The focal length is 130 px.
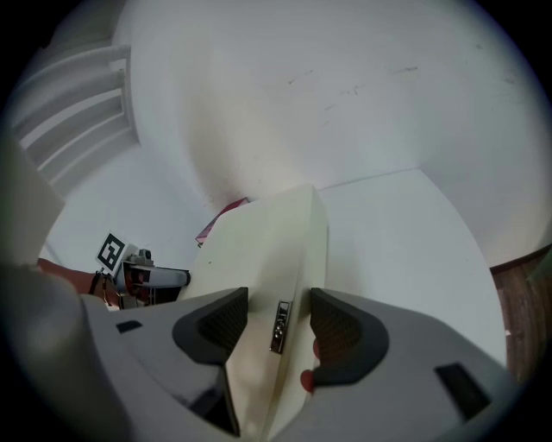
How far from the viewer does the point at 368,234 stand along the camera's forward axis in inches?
8.20

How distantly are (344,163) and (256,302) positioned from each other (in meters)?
0.383

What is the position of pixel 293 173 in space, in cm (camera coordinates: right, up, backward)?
(5.3, 15.6, -41.0)

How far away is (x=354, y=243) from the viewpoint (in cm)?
21.5

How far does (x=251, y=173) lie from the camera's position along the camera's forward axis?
0.472 m

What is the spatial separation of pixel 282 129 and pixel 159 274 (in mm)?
424

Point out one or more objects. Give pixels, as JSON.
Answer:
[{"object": "small metal clip", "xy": [278, 327]}]

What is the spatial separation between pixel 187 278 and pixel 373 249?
0.295 meters

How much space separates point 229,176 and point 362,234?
521 millimetres

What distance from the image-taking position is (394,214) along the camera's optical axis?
200 mm

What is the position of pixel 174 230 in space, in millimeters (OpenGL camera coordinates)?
(-747, -62, -805)

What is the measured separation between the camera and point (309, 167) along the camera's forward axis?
1.235 ft

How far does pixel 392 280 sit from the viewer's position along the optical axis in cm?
13.7

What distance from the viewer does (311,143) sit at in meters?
0.325

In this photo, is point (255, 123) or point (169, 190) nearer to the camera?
point (255, 123)

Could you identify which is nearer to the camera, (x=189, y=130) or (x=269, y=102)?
(x=269, y=102)

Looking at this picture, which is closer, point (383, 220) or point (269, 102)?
point (383, 220)

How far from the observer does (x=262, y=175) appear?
46.2cm
